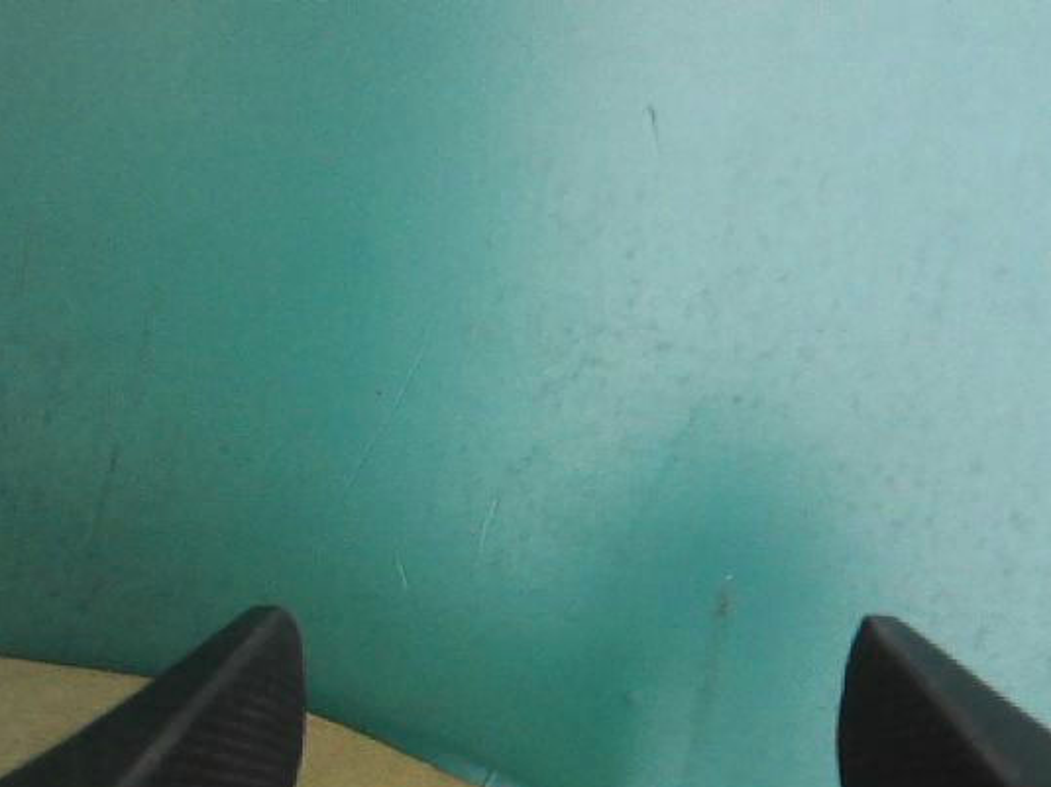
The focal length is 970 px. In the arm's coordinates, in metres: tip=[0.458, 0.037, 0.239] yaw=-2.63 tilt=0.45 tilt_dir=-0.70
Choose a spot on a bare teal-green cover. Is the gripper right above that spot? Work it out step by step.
Bare teal-green cover: at (721, 295)
Where the gripper would land: (654, 570)
Error right in the picture ≈ 0.018 m
Error up in the picture ≈ 0.079 m
Picture right, in the arm's axes = (cos(yaw), sin(yaw)) = (cos(-2.63), sin(-2.63)) = (-0.872, -0.490)
Picture up, in the arm's axes = (-sin(yaw), cos(yaw)) = (0.490, -0.872)
Move = error right × picture right + error up × picture up = 0.018 × (-0.872, -0.490) + 0.079 × (0.490, -0.872) = (0.023, -0.078) m
Goal = tip + move = (0.458, 0.037) + (0.023, -0.078) = (0.481, -0.041) m
Distance to move = √(0.023² + (-0.078)²) = 0.081 m
Lined up (within 0.02 m)? 0.081 ≥ 0.02, so no
